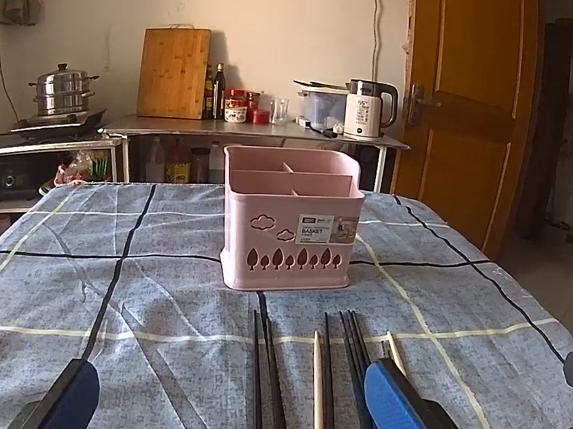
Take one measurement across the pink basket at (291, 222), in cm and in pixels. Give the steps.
Physical size: about 14.6 cm
Edge pixels: (224, 217), (358, 221)
Size in the image = sqrt((358 - 224)^2 + (221 - 217)^2) = 134 px
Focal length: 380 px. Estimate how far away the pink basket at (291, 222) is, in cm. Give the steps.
Distance from the camera = focal length * physical size / size in the image = 380 * 14.6 / 134 = 41.4 cm
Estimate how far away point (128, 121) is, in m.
1.507
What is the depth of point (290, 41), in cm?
156.9
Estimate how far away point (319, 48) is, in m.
1.586
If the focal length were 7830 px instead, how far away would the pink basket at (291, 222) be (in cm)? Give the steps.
Distance from the camera = focal length * physical size / size in the image = 7830 * 14.6 / 134 = 853.1 cm
